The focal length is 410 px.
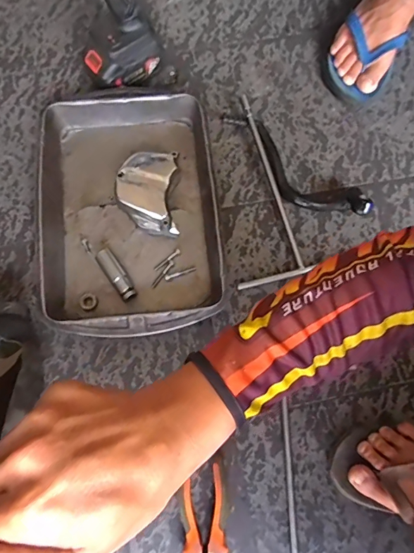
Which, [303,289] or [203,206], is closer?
[303,289]

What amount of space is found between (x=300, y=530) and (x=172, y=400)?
378 millimetres

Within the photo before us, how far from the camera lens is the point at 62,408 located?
21.4 centimetres

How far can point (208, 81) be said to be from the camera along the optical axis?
0.67 metres

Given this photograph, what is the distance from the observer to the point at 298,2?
0.72 m

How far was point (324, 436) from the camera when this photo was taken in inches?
21.01

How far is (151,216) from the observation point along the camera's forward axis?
576 millimetres

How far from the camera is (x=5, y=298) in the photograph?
57.2cm

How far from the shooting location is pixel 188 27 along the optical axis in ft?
2.31

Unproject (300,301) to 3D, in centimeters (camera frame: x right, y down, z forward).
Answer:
(6.1, 1.6, 27.1)

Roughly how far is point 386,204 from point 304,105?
0.680 ft

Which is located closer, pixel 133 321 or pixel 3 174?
pixel 133 321

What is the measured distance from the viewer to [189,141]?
2.088 feet

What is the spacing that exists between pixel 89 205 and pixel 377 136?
1.521 ft

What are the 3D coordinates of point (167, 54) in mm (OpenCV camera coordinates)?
(-66, -372, 692)

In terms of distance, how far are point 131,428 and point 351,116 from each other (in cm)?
61.9

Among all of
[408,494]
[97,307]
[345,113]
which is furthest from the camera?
[345,113]

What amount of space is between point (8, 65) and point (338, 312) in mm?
684

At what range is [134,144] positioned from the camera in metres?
0.64

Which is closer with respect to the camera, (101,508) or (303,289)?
(101,508)

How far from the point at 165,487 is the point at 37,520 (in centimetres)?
6.3

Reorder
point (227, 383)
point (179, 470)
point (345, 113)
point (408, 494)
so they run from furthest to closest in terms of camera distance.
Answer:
1. point (345, 113)
2. point (408, 494)
3. point (227, 383)
4. point (179, 470)

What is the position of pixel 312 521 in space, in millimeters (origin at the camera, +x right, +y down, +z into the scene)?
(129, 301, 505)
